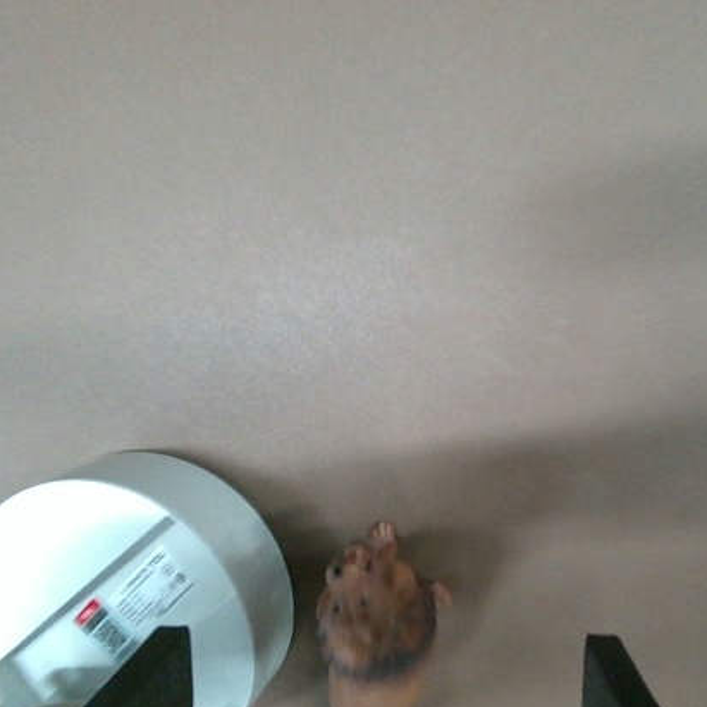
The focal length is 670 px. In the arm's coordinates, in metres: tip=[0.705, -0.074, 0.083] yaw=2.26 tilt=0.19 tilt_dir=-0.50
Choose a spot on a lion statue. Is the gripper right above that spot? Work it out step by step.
Lion statue: pixel (374, 663)
Spot straight below the gripper: (404, 636)
Offset right in the image ≈ -0.007 m
Offset up in the image ≈ -0.006 m
Image right, in the arm's axes = (cos(yaw), sin(yaw)) = (cos(2.26), sin(2.26)) = (-0.636, 0.772)
Image up, in the arm's axes = (-sin(yaw), cos(yaw)) = (-0.772, -0.636)
Move = offset right * image right + offset up * image up = -0.007 * (-0.636, 0.772) + (-0.006) * (-0.772, -0.636) = (0.009, -0.002) m
New position = tip + move = (0.705, -0.074) + (0.009, -0.002) = (0.714, -0.076) m
Length of the move = sqrt(0.009^2 + (-0.002)^2) = 0.009 m
Lined up (within 0.02 m)? 0.009 < 0.02, so yes
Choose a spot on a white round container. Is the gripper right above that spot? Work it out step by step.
White round container: pixel (116, 602)
Spot straight below the gripper: (404, 636)
Offset right in the image ≈ -0.118 m
Offset up in the image ≈ -0.016 m, ignoring height (the point only appears above the landing spot because of the viewpoint)
Image right, in the arm's axes = (cos(yaw), sin(yaw)) = (cos(2.26), sin(2.26)) = (-0.636, 0.772)
Image up, in the arm's axes = (-sin(yaw), cos(yaw)) = (-0.772, -0.636)
Move = offset right * image right + offset up * image up = -0.118 * (-0.636, 0.772) + (-0.016) * (-0.772, -0.636) = (0.087, -0.081) m
New position = tip + move = (0.705, -0.074) + (0.087, -0.081) = (0.792, -0.155) m
Length of the move = sqrt(0.087^2 + (-0.081)^2) = 0.119 m
Lined up (within 0.02 m)? 0.119 >= 0.02, so no
